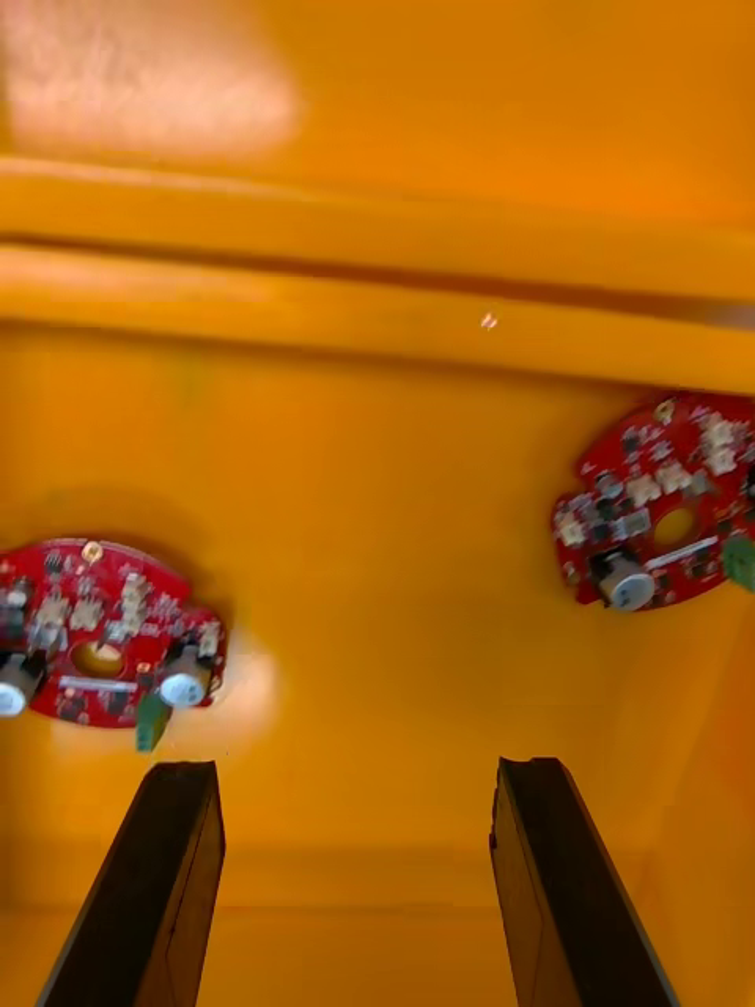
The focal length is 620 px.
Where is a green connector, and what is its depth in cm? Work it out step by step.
Position in the image: (153, 718)
Edge pixels: (151, 750), (155, 693)
Apparent span = √((155 - 151)² + (750 - 693)²) = 57 px
True span ≈ 2.1 cm
Distance = focal length × true span / apparent span = 620 × 2.1 / 57 = 22.8 cm
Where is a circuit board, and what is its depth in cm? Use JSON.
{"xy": [707, 460], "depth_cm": 20.9}
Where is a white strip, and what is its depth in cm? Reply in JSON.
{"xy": [703, 543], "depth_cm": 23.1}
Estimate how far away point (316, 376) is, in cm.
20.6
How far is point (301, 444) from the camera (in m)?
0.21
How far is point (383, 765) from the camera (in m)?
0.27
